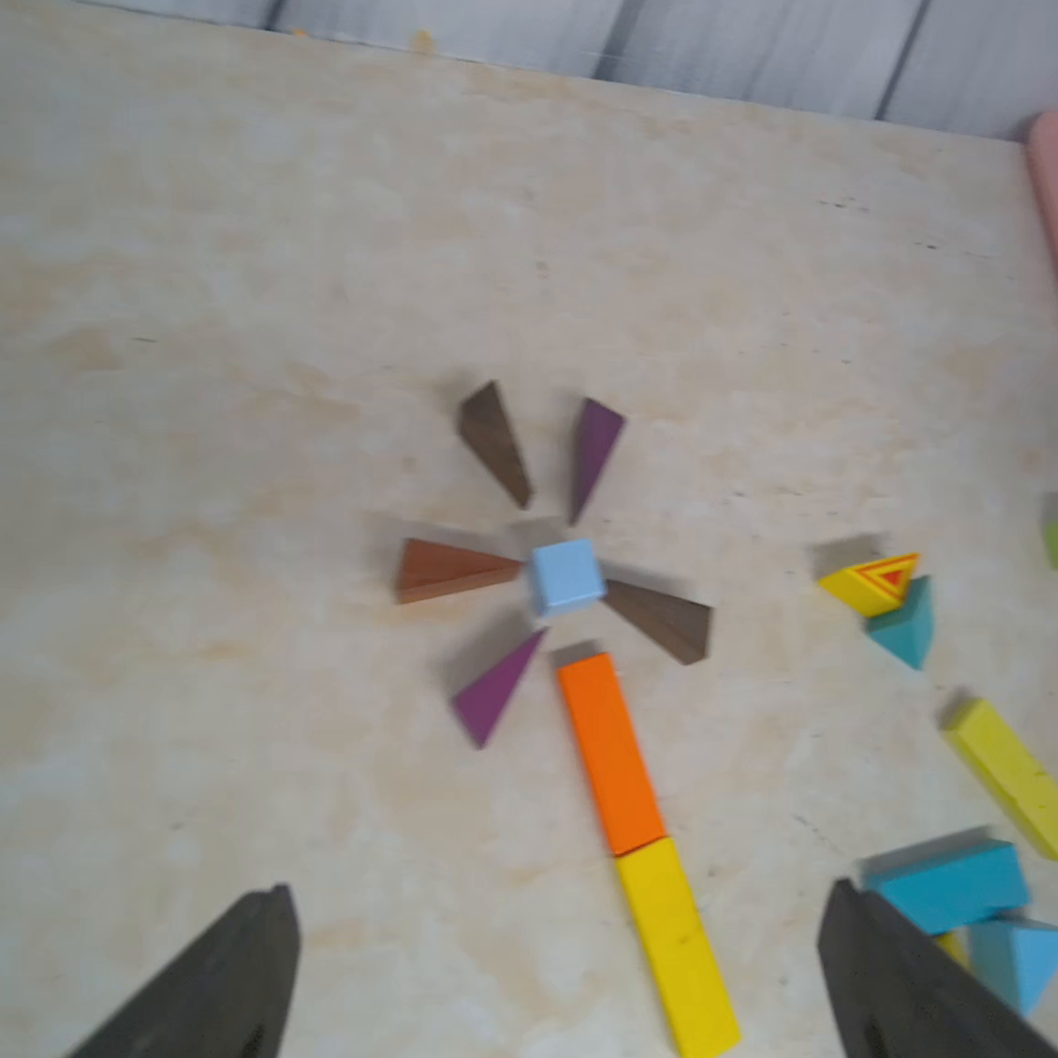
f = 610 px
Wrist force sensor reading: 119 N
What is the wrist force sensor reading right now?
119 N
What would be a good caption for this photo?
A flower made of toy blocks blooms on a tabletop as a gripper looks on.
Find the true width of the cube at <566, 578>. Answer in a sentence.
That'd be about 36 mm.
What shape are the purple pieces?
They are slim, pointed wedges that look like narrow triangles.
Depth of the cube at <566, 578> from the viewer? Tell me briefly.
306 mm from the camera.
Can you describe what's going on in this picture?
Colorful toy blocks are laid out on a beige, mottled surface, with several of them arranged like a flower with a long stem. More blocks are scattered toward the right side, and dark gripper fingers show at the bottom corners. Pale gray planks run along the top edge.
